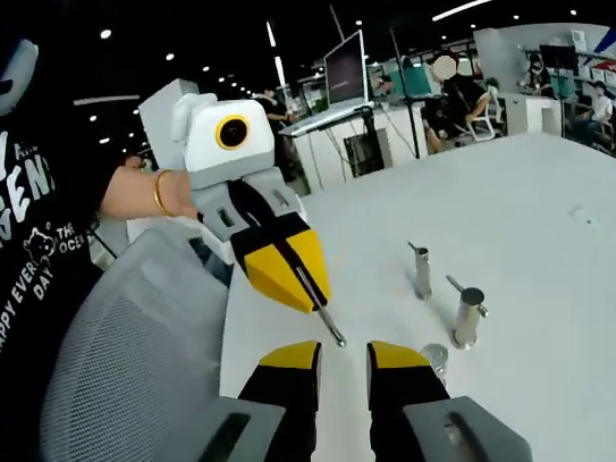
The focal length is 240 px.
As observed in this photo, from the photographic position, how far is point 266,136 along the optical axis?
0.186 m

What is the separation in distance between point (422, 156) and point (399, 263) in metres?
2.086

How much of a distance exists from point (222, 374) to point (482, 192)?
1.703ft

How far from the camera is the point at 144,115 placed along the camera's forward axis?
10.941 feet

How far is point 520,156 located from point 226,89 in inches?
208.55

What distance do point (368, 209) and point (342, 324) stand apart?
0.864 feet

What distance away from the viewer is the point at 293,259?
0.475 ft

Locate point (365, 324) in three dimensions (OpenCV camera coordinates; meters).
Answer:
(0.061, 0.100, 0.240)

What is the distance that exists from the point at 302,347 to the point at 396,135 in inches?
87.10

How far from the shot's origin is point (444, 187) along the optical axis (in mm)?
431

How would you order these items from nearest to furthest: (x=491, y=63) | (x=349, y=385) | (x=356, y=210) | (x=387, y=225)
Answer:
1. (x=349, y=385)
2. (x=387, y=225)
3. (x=356, y=210)
4. (x=491, y=63)

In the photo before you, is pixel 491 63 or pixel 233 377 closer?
pixel 233 377

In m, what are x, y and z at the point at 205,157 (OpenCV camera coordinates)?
(-0.079, -0.056, 0.167)

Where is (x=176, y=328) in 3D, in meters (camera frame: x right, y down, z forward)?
(-0.183, 0.130, 0.274)

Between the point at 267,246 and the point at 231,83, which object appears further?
the point at 231,83

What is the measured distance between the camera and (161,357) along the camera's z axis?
0.735 ft

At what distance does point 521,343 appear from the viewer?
138 mm

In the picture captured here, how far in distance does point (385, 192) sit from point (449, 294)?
0.309m

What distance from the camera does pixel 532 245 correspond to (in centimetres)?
22.0

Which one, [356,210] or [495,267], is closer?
[495,267]

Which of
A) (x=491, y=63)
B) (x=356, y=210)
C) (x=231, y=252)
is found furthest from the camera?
(x=491, y=63)

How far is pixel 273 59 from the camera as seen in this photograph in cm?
401.3

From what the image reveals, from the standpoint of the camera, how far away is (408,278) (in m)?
0.272
